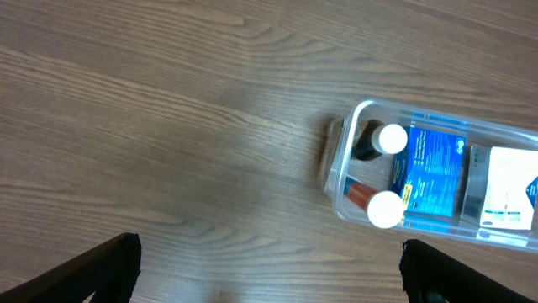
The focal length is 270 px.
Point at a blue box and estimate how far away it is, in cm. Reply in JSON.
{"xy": [429, 161], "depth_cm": 35.5}
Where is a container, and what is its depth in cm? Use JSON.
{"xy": [488, 134], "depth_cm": 31.9}
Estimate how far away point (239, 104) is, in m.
0.366
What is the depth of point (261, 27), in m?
0.364
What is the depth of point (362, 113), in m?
0.291
